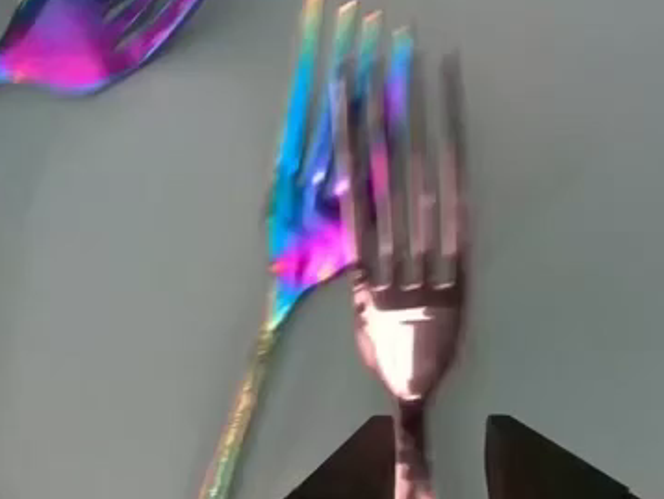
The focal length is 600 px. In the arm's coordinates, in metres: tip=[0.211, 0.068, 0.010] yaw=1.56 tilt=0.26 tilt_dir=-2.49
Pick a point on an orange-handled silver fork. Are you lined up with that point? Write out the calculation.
Orange-handled silver fork: pixel (407, 281)
Where the gripper would land: (446, 402)
Offset right in the image: about -0.008 m
Offset up in the image: about 0.027 m
Image right, in the arm's axes = (cos(yaw), sin(yaw)) = (cos(1.56), sin(1.56)) = (0.011, 1.000)
Image up, in the arm's axes = (-sin(yaw), cos(yaw)) = (-1.000, 0.011)
Move = offset right * image right + offset up * image up = -0.008 * (0.011, 1.000) + 0.027 * (-1.000, 0.011) = (-0.027, -0.008) m
New position = tip + move = (0.211, 0.068) + (-0.027, -0.008) = (0.184, 0.060) m
Distance to move = sqrt((-0.027)^2 + (-0.008)^2) = 0.028 m
Lined up (within 0.02 m)? 0.028 >= 0.02, so no
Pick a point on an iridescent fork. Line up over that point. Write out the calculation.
Iridescent fork: pixel (82, 39)
Where the gripper would land: (446, 402)
Offset right in the image: about -0.080 m
Offset up in the image: about 0.080 m
Image right, in the arm's axes = (cos(yaw), sin(yaw)) = (cos(1.56), sin(1.56)) = (0.011, 1.000)
Image up, in the arm's axes = (-sin(yaw), cos(yaw)) = (-1.000, 0.011)
Move = offset right * image right + offset up * image up = -0.080 * (0.011, 1.000) + 0.080 * (-1.000, 0.011) = (-0.081, -0.079) m
New position = tip + move = (0.211, 0.068) + (-0.081, -0.079) = (0.130, -0.011) m
Distance to move = sqrt((-0.081)^2 + (-0.079)^2) = 0.113 m
Lined up already (within 0.02 m)? 0.113 >= 0.02, so no
